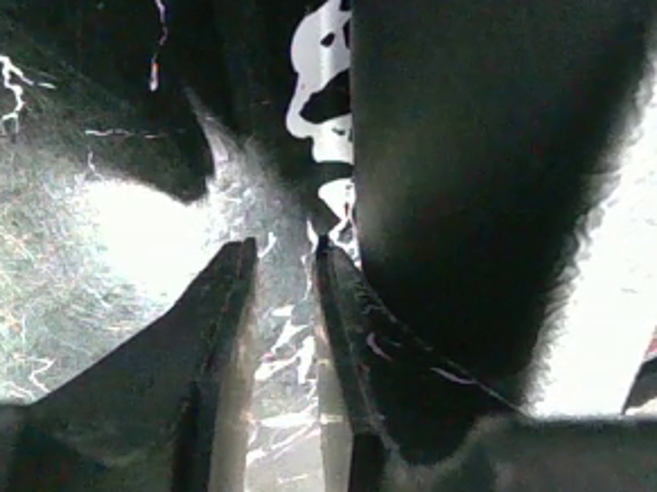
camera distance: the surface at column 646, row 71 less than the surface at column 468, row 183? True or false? true
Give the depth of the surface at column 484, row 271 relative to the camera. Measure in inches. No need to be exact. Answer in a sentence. The distance from the camera to the surface at column 484, row 271 comes out to 4 in.
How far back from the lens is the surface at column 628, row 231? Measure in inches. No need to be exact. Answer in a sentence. Measured from the camera, the surface at column 628, row 231 is 3 in away.
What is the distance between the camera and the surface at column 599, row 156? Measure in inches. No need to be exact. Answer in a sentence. The surface at column 599, row 156 is at a depth of 3 in.
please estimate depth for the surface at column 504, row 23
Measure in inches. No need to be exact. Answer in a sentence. The surface at column 504, row 23 has a depth from the camera of 3 in.
